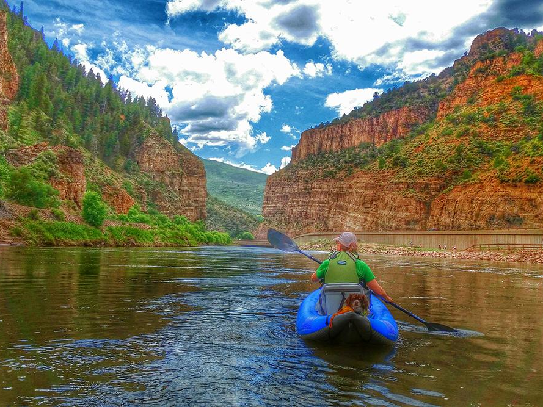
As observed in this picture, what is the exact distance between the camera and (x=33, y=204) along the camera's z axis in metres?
43.4

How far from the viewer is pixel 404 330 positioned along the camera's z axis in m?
8.54

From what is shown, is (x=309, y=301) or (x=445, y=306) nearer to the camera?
(x=309, y=301)

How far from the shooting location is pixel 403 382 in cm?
512

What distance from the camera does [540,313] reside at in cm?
1053

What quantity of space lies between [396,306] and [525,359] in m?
2.62

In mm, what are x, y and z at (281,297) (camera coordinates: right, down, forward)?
(277, 2651, 12716)

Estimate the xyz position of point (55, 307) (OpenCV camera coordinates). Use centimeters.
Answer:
(-438, 211, 924)

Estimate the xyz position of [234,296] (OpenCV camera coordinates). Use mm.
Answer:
(-1034, 2582, 12563)

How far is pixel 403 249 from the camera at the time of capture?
62.0 metres

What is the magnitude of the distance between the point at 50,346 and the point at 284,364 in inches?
126

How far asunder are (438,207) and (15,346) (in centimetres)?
6999

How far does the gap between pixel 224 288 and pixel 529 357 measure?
948 cm

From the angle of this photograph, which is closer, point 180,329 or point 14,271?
point 180,329

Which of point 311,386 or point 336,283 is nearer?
point 311,386

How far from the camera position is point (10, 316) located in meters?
8.10

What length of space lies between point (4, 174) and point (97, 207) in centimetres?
1148

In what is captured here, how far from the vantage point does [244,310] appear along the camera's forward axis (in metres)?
10.2

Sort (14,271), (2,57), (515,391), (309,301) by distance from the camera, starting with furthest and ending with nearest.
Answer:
1. (2,57)
2. (14,271)
3. (309,301)
4. (515,391)

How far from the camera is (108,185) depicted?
73700 millimetres

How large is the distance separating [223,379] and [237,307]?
5486 millimetres

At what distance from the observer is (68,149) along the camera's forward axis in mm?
57719

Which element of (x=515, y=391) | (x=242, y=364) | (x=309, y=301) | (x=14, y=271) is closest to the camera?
(x=515, y=391)
